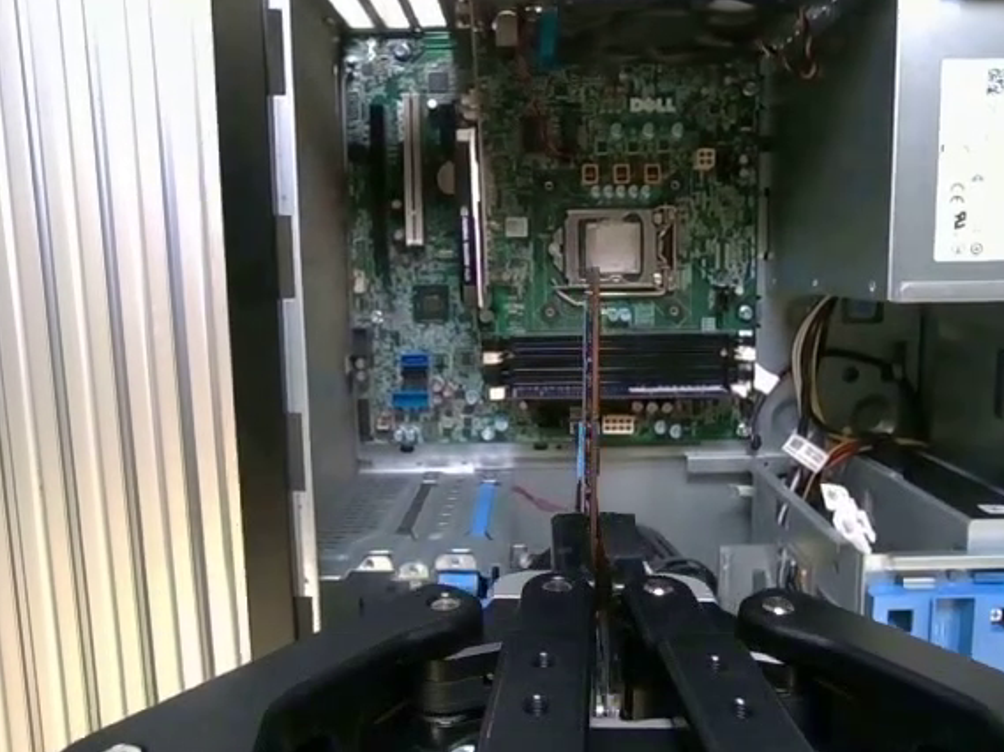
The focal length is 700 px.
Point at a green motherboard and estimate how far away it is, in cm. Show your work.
Location: (620, 170)
Endpoints: (350, 240), (756, 240)
Apparent size = 756 - 350 = 406 px
True size ≈ 24.3 cm
Distance = focal length · true size / apparent size = 700 · 24.3 / 406 = 41.9 cm
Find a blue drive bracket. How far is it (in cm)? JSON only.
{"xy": [997, 620], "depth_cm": 28.8}
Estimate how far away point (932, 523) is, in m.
0.316
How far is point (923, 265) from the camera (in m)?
0.279
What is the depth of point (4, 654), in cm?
45.9
